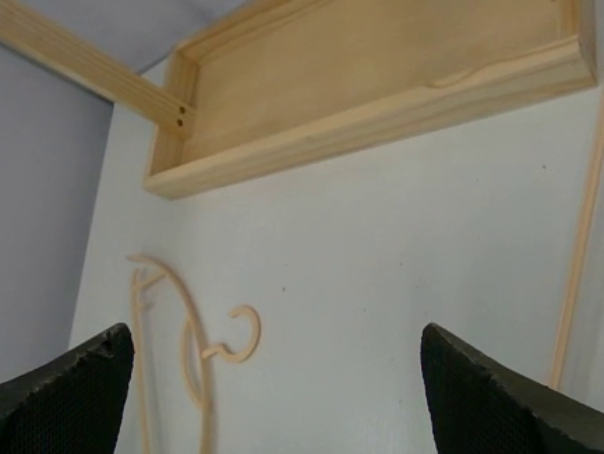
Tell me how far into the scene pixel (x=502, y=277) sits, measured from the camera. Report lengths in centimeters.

I'd say 44.2 centimeters.

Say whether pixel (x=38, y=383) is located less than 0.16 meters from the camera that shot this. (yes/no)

Yes

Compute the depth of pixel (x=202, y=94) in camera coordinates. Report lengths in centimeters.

83.0 centimeters, roughly.

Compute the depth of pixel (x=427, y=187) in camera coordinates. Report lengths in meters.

About 0.518 meters.

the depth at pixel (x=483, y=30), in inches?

Approximately 20.9 inches.

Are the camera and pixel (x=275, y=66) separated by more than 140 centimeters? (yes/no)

No

